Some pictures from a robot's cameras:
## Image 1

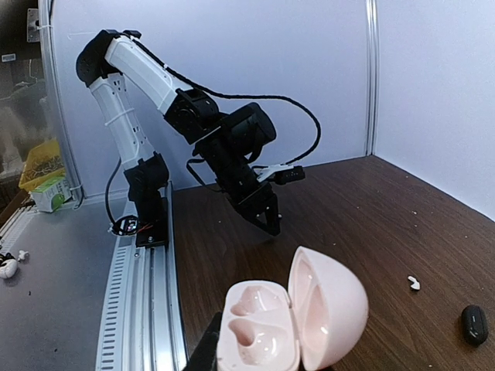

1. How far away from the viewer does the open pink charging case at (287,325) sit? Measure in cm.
7.2 centimeters
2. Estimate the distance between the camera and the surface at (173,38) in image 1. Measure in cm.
60.7 centimeters
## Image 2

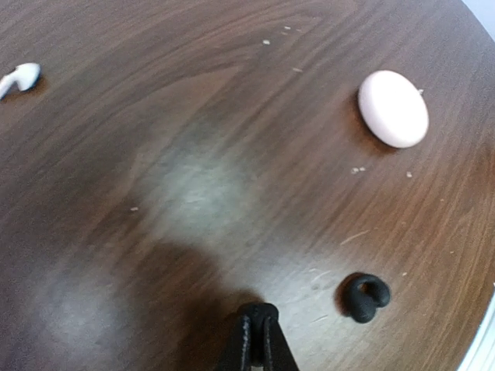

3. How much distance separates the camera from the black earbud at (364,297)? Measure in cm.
10.9 centimeters
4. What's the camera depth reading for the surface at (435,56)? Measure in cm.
18.4 centimeters
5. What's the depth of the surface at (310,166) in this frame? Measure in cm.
12.8 centimeters
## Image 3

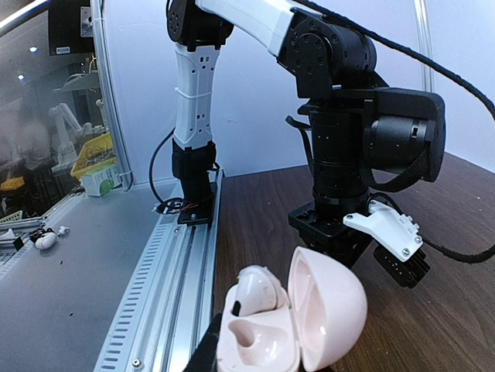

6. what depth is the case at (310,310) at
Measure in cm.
6.5 centimeters
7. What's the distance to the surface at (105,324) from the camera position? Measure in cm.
26.0 centimeters
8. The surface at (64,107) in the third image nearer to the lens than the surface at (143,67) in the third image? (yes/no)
no
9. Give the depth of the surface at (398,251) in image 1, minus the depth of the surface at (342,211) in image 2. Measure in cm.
29.6 centimeters
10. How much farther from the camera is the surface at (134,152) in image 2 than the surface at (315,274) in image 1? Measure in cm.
3.9 centimeters
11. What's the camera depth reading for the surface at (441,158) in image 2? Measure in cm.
15.4 centimeters
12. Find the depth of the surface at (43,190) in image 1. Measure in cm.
60.7 centimeters
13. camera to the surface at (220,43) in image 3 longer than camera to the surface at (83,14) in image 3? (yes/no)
no
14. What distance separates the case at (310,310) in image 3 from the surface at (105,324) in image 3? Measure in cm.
31.1 centimeters
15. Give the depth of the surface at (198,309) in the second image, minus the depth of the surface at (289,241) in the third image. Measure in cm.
-29.1 centimeters
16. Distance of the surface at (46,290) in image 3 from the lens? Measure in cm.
31.7 centimeters
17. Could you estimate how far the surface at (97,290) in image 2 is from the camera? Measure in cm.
9.5 centimeters
